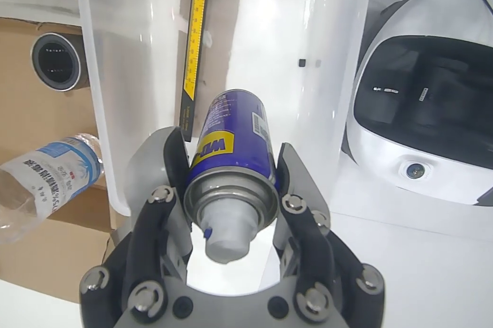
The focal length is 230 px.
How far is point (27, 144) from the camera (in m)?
0.31
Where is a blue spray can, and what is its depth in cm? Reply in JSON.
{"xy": [236, 132], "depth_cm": 12.2}
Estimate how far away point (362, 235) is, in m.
1.09
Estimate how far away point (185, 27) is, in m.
0.24
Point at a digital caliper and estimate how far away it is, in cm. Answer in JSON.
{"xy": [198, 4], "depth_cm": 22.4}
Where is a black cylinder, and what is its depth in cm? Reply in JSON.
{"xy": [58, 62], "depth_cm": 20.8}
